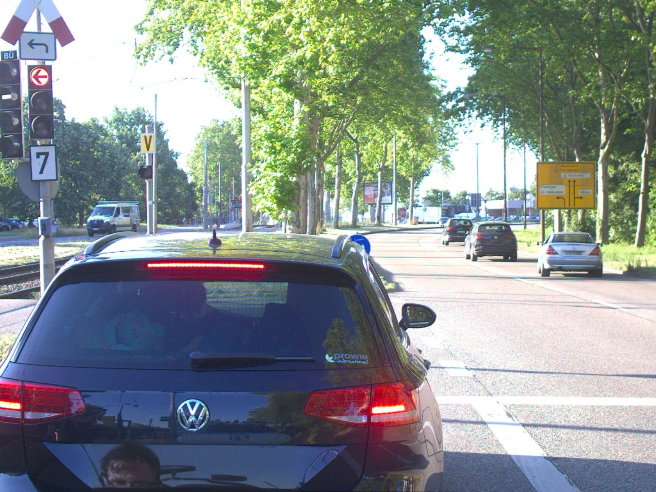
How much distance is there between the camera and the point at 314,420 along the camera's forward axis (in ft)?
15.5

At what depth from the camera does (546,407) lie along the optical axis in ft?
37.7

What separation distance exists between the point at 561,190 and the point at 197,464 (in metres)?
63.7

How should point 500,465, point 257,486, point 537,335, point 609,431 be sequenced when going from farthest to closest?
point 537,335
point 609,431
point 500,465
point 257,486

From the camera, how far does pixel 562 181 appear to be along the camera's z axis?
67.3m

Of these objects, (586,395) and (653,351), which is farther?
(653,351)

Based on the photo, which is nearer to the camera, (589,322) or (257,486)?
(257,486)

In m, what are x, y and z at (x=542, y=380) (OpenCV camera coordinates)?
(2.05, 1.28, 13.45)

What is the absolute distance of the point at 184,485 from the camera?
188 inches

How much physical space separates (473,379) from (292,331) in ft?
28.8

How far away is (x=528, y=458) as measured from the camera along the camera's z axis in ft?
29.8

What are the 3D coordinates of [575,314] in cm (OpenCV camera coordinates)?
(410, 113, 2323)

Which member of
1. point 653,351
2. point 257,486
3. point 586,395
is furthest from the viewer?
point 653,351

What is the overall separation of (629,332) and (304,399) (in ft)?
50.8

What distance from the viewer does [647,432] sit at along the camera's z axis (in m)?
10.3

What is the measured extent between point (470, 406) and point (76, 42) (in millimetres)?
6675

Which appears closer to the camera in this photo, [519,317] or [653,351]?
[653,351]

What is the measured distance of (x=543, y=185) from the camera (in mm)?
67398

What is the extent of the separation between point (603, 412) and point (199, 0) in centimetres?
4325

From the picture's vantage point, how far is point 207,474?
4750 mm

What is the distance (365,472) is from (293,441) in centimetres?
28

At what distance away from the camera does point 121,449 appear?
463 centimetres

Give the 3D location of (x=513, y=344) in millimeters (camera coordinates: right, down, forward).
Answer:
(2299, 1207, 17409)
